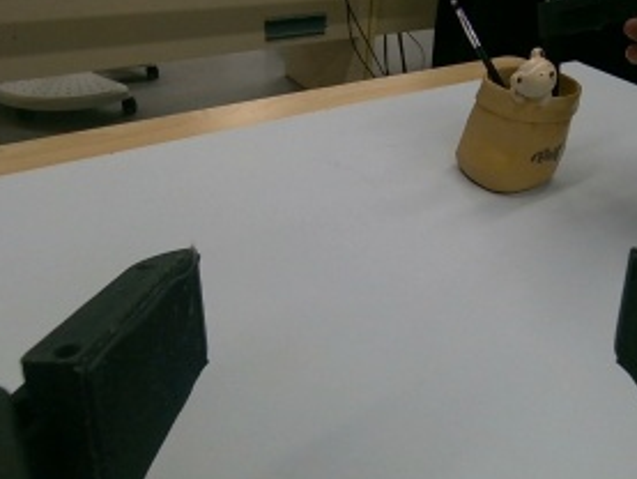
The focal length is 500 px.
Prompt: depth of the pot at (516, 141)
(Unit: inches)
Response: approx. 13.9 inches

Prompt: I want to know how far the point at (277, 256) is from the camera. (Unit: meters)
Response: approx. 0.315 meters

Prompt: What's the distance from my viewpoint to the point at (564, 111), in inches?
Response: approx. 13.7 inches

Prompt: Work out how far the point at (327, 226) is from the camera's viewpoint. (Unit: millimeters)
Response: approx. 341 millimeters

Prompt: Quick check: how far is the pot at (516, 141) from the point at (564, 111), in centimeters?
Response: approx. 4.0 centimeters

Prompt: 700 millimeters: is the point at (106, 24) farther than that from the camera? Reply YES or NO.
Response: YES

